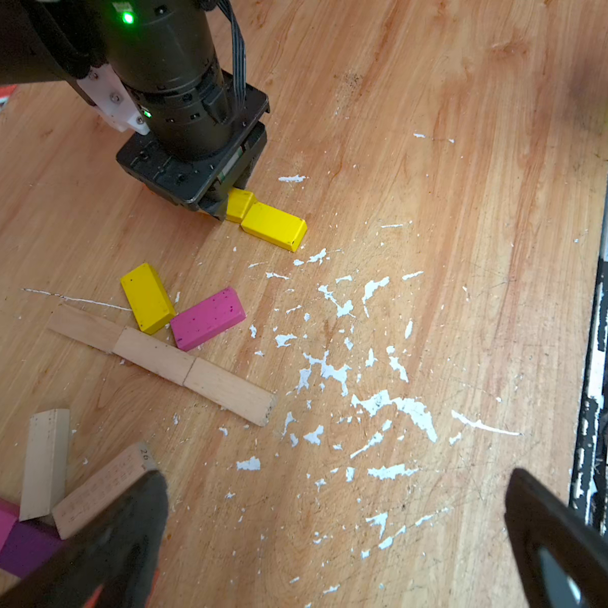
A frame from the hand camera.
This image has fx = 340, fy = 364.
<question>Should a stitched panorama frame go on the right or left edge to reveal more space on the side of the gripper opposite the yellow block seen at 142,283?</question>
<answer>right</answer>
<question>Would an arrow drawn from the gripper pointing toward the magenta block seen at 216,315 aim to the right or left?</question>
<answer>left</answer>
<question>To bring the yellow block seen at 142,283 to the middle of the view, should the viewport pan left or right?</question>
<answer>left</answer>
